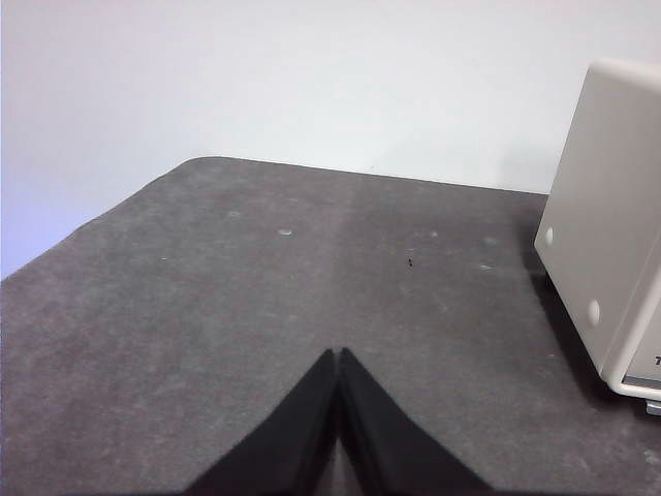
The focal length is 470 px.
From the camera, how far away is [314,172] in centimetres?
72.3

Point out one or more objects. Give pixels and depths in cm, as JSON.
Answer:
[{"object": "bare table", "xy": [259, 300], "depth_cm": 40.2}]

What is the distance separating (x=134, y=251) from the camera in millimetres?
459

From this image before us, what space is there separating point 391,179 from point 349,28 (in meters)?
0.22

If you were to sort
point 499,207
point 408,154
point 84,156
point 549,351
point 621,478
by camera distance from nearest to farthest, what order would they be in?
point 621,478 → point 549,351 → point 499,207 → point 408,154 → point 84,156

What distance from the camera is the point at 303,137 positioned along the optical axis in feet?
2.33

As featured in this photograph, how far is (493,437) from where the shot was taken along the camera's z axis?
0.29m

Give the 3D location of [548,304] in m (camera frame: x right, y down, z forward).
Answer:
(0.193, 0.051, 0.432)

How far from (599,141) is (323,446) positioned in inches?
13.52

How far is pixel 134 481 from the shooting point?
245 millimetres

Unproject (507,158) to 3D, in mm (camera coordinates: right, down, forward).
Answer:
(249, -133, 693)

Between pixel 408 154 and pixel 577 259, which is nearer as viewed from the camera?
pixel 577 259

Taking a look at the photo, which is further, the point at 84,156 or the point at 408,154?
the point at 84,156

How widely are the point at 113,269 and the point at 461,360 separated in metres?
0.31

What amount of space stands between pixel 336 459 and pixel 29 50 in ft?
2.45

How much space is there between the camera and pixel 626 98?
31.7 centimetres

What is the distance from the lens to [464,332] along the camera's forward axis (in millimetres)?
384

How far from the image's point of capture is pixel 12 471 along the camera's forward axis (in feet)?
0.80
